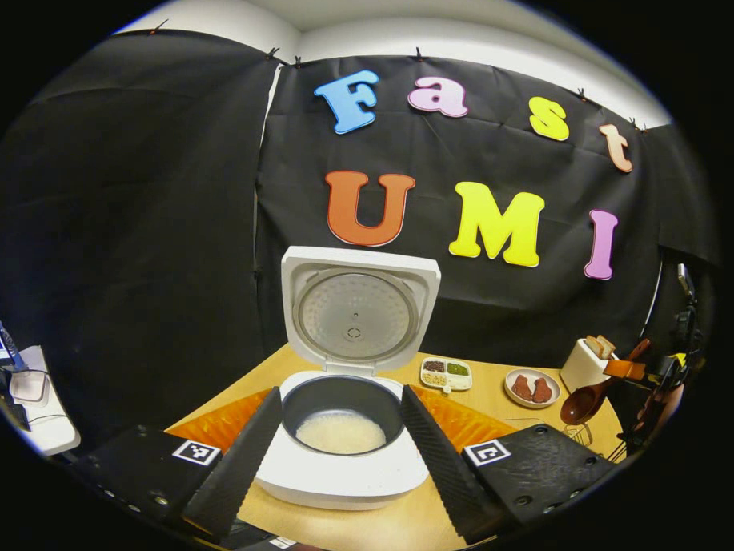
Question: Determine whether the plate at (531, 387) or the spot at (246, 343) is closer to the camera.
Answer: The plate at (531, 387) is closer.

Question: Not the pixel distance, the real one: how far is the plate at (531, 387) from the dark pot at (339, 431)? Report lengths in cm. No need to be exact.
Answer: The distance is about 55 cm.

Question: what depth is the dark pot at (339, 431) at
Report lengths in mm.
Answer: Approximately 364 mm.

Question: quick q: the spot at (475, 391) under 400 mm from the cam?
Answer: no

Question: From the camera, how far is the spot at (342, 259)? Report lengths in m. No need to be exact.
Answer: Roughly 0.33 m.

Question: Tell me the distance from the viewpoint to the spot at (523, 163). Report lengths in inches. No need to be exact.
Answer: Close to 27 in.

